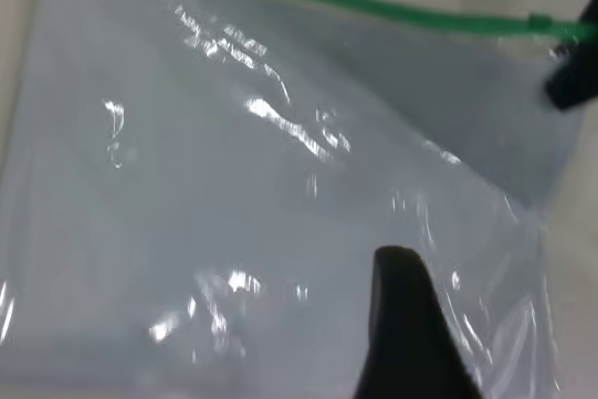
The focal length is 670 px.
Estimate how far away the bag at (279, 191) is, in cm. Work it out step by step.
Real size ≈ 30.3 cm
Endpoints: (4, 165), (543, 216)
Apparent size = √((543 - 4)² + (216 - 165)²) = 541 px
Distance = focal length · real size / apparent size = 670 · 30.3 / 541 = 37.5 cm
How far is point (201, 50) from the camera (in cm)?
38.9
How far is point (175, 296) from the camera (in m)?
0.354
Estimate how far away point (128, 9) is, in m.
0.382
